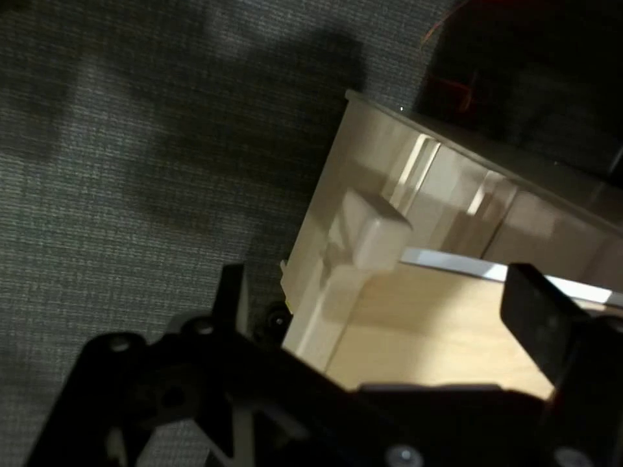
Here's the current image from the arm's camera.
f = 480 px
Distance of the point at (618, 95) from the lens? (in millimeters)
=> Approx. 1087 mm.
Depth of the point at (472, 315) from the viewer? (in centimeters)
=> Approx. 25.9 cm.
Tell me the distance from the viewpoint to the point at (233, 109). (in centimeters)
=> Approx. 86.1 cm.
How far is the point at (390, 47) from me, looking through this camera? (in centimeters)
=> Approx. 89.4 cm.
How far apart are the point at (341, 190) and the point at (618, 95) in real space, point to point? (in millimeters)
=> Approx. 735 mm.
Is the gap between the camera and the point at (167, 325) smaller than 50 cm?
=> No.
